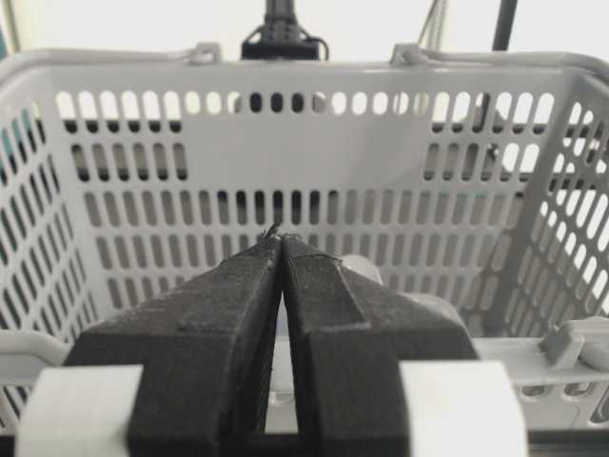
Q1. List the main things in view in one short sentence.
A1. There is a grey plastic basket, a pair of black gripper fingers with white pads, some pale rounded shapes behind them, and dark upright poles in the background.

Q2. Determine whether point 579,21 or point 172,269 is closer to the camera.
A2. point 172,269

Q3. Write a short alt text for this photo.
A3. Black gripper fingers over a grey plastic basket

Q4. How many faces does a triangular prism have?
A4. A triangular prism has five faces.

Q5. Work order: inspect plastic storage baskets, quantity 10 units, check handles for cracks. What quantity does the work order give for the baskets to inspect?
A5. 10 units

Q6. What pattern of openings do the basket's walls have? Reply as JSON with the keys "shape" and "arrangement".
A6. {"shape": "rounded elongated slots", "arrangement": "rows"}

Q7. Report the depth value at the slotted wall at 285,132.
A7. 48.1 cm

